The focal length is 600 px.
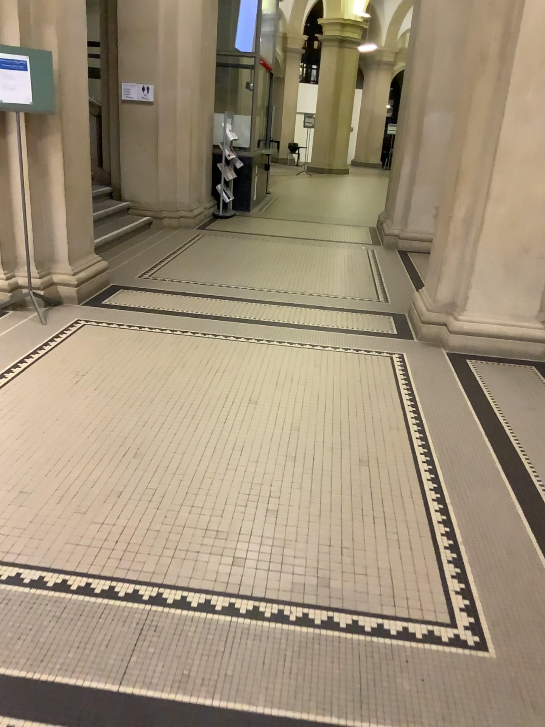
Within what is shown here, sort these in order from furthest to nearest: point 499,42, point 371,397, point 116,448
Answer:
point 499,42 → point 371,397 → point 116,448

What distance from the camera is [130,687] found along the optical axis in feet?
5.40

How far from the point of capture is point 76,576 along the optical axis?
2016 millimetres

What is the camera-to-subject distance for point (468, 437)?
3.16 meters

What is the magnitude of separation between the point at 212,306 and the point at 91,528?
2.91 metres

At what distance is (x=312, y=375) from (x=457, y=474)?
1.24 meters

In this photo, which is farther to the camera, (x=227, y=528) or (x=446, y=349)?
(x=446, y=349)

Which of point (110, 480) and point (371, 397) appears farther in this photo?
point (371, 397)

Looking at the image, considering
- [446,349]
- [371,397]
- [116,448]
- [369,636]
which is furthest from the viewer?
[446,349]

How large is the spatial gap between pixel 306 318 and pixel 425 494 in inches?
96.2

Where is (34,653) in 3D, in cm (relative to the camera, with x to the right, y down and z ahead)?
(-67, 84, 171)

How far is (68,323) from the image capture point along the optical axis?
14.4 feet

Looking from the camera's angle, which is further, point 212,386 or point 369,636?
point 212,386

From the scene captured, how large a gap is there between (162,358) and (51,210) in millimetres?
1689

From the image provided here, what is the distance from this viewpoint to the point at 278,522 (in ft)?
7.81

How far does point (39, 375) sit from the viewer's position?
11.5 feet

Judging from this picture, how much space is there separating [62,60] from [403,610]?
13.8ft

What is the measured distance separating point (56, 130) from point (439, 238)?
2.99 metres

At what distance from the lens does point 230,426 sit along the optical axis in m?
3.11

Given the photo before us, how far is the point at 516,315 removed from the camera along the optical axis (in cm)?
439

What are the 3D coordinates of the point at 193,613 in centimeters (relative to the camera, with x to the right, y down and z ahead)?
(-25, 81, 190)

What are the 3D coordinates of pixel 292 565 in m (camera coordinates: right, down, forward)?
(0.07, 0.75, 2.15)

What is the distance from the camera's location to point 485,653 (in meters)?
1.84
